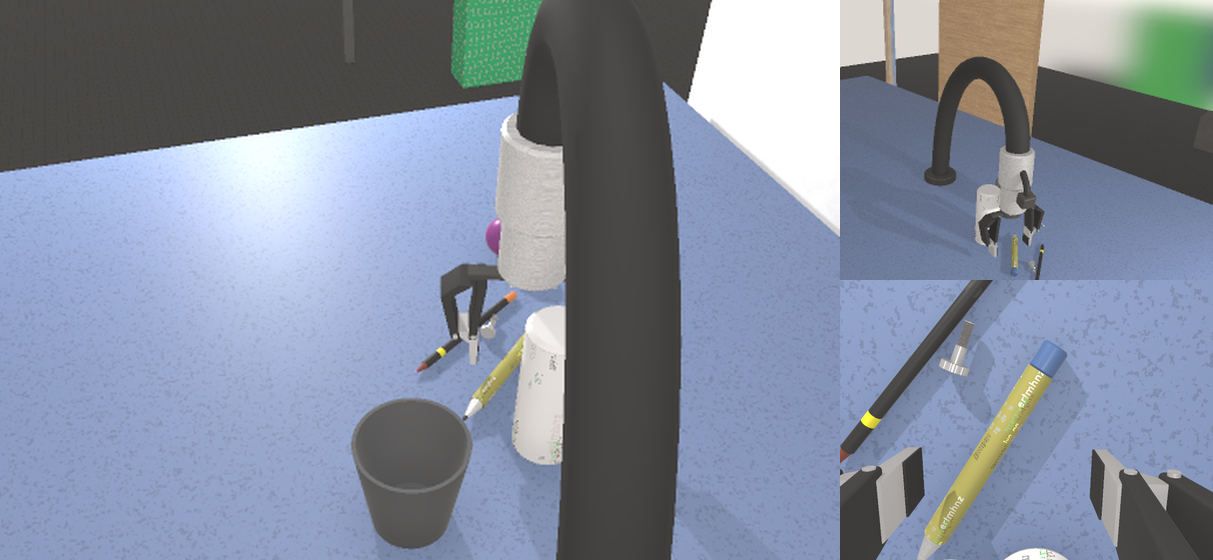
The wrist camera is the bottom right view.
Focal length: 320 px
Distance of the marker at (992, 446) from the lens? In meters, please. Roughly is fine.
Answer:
0.16
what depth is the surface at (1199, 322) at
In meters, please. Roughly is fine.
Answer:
0.16
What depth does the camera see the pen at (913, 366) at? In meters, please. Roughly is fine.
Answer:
0.16
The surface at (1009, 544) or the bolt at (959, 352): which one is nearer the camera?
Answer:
bolt at (959, 352)
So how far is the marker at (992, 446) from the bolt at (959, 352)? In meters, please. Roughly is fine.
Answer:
0.05
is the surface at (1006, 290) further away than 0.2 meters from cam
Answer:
No.
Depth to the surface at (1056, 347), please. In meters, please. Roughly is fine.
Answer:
0.15
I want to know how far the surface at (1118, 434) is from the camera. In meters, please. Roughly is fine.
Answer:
0.17
